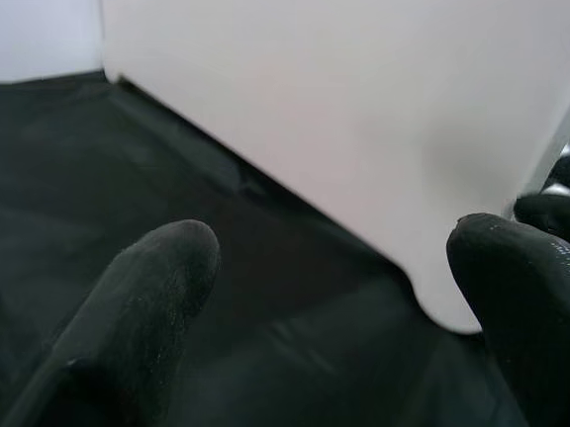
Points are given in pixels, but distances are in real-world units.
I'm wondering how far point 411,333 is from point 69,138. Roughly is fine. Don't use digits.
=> thirty-four centimetres
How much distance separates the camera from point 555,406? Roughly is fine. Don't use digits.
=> six centimetres
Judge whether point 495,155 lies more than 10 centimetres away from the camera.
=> yes
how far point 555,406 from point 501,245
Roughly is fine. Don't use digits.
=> three centimetres
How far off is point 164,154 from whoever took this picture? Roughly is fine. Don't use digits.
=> thirty-seven centimetres
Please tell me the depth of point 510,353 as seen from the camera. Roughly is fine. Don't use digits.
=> seven centimetres
